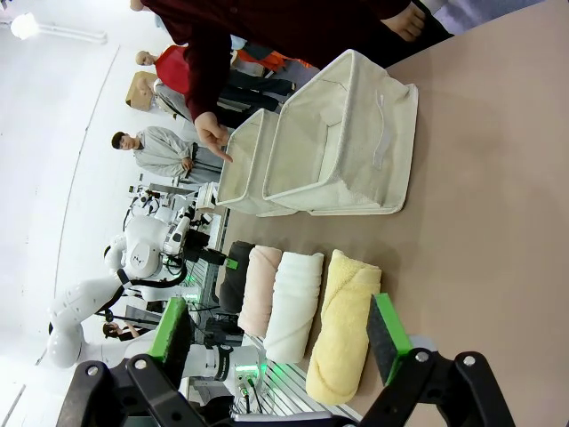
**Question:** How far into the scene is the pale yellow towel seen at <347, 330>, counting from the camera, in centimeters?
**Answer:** 42.4 centimeters.

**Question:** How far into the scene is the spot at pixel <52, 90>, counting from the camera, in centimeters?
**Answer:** 401.2 centimeters.

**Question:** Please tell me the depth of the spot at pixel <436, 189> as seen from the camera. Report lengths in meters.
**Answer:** 0.405 meters.

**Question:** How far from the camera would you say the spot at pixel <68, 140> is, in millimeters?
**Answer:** 4278 millimeters.

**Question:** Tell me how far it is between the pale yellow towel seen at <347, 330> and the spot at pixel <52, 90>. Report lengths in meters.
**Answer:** 5.787 meters.

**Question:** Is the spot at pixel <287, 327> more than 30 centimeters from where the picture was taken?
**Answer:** Yes.

